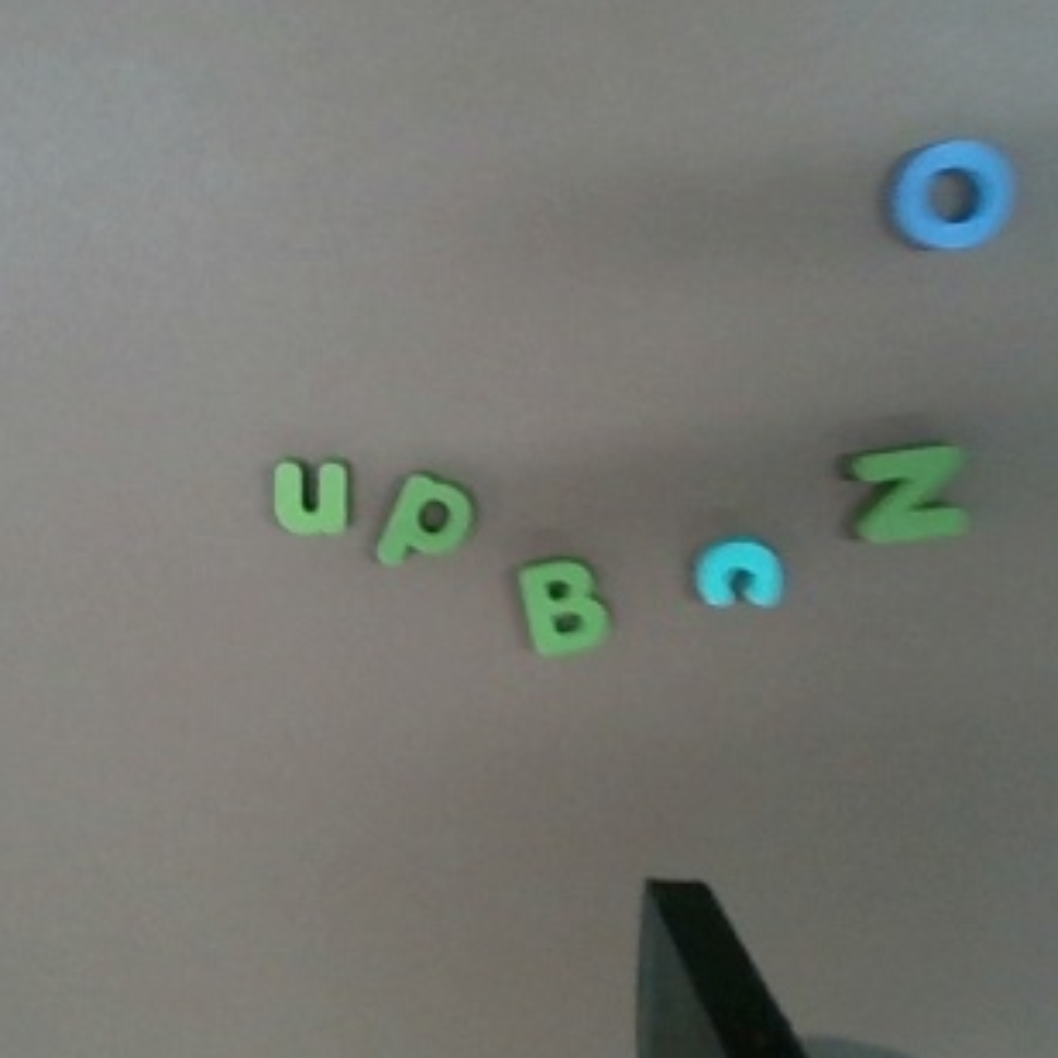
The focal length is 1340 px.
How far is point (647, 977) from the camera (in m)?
0.150
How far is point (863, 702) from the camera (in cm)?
46.1
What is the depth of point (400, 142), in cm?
43.4
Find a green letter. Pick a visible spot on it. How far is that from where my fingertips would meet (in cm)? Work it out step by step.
Where the fingertips would meet: at (250, 944), depth ≈ 16.4 cm
Green letter: at (565, 606), depth ≈ 44.9 cm
Forward = object depth − fingertip depth = 44.9 − 16.4 = 28.5 cm
Right of the fingertips ≈ 8.8 cm
Down from the fingertips ≈ -0.6 cm
Straight-line distance = √(forward² + right² + down²) = √(28.5² + 8.8² + (-0.6)²) = 29.8 cm
